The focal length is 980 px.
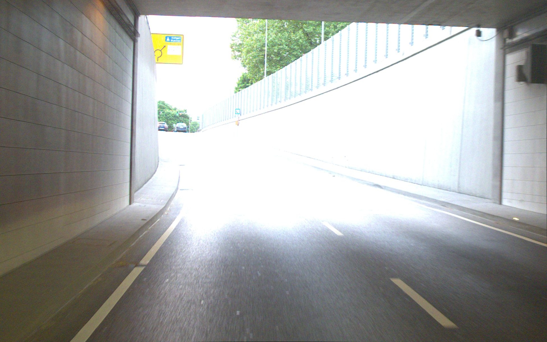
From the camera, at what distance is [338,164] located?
52049 mm

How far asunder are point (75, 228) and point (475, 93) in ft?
55.8

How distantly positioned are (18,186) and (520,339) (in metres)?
5.52

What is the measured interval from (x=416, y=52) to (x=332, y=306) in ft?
94.0

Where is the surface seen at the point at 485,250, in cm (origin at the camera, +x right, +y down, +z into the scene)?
(337, 129, 1534)

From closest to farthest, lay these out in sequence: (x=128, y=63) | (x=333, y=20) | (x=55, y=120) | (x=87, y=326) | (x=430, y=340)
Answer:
1. (x=430, y=340)
2. (x=87, y=326)
3. (x=55, y=120)
4. (x=128, y=63)
5. (x=333, y=20)

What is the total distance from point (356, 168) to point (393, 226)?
29.2 meters

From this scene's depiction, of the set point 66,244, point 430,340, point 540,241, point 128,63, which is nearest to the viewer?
point 430,340

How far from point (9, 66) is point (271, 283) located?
149 inches

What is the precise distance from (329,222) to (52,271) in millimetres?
9903

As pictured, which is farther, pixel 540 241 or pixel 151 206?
pixel 151 206

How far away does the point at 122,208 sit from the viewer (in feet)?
64.4

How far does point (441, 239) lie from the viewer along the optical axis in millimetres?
16852

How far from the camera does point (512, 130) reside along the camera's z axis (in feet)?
76.6

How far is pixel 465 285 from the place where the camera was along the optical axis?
11.2 m

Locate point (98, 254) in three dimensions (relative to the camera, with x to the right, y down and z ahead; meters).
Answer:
(-2.27, 1.14, 12.79)

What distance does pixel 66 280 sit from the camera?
33.8 ft

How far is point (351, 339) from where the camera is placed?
314 inches

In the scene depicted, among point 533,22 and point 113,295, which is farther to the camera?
point 533,22

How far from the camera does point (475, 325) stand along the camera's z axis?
28.3 ft

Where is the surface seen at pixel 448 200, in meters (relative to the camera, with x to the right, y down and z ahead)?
(4.65, 0.85, 25.61)

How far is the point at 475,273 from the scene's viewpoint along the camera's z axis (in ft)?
40.4

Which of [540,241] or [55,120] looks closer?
[55,120]
